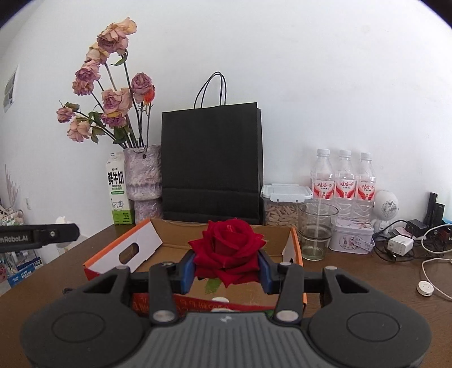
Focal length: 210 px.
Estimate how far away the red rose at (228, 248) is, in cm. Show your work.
True size ~ 4.1 cm
Endpoints: (223, 220), (235, 284)
Size in the image = sqrt((235 - 223)**2 + (284 - 220)**2) = 65 px
Depth = focal length * true size / size in the image = 210 * 4.1 / 65 = 13.2 cm
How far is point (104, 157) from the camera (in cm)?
69.6
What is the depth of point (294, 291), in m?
0.071
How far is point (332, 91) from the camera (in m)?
0.448
